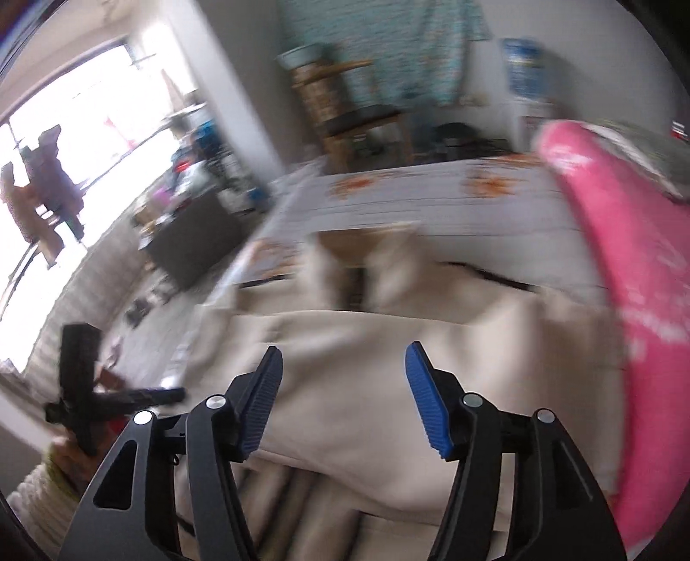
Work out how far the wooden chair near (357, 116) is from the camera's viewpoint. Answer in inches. Around 48.4in.
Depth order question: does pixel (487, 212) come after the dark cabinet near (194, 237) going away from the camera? No.
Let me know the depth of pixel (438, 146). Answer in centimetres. Around 134.4cm.
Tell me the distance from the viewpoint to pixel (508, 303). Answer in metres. Around 0.243m.
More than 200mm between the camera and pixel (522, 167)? Yes.
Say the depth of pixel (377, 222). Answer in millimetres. Around 431mm.
